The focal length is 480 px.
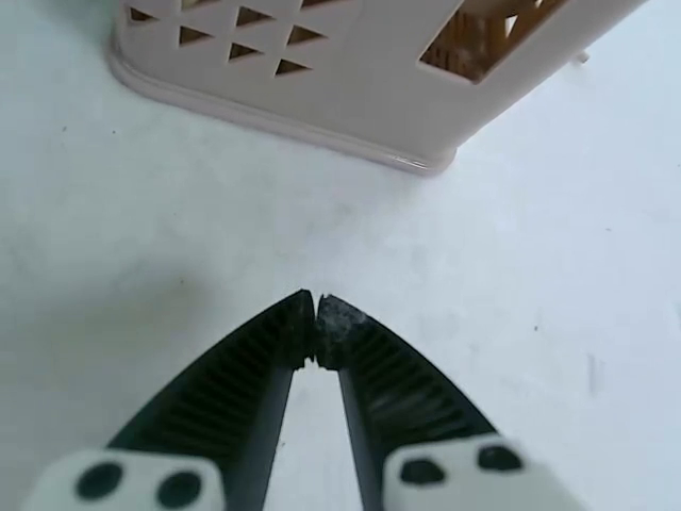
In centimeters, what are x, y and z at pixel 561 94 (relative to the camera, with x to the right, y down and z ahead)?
(12.1, -9.4, 27.9)

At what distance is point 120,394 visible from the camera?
0.150 meters

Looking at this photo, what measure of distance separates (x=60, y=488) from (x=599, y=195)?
26.8cm

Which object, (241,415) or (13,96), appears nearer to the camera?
(241,415)

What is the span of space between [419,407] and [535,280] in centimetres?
15.1

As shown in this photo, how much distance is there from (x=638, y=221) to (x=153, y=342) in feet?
0.821

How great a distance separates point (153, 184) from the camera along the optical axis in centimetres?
17.6

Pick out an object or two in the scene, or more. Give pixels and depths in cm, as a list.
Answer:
- basket (318,65): 16.0 cm

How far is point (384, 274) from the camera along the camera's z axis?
0.196 metres

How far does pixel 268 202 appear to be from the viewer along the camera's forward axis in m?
0.189

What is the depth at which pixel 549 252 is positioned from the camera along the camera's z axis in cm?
23.3

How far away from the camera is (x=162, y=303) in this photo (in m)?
0.163

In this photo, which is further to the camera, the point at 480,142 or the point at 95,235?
the point at 480,142

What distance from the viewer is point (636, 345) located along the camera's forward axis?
231 millimetres

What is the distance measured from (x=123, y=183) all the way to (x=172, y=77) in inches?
1.70

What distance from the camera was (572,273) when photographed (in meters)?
0.233

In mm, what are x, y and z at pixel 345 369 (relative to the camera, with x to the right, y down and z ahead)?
(-2, 26, 110)

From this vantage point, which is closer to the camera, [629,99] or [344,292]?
[344,292]
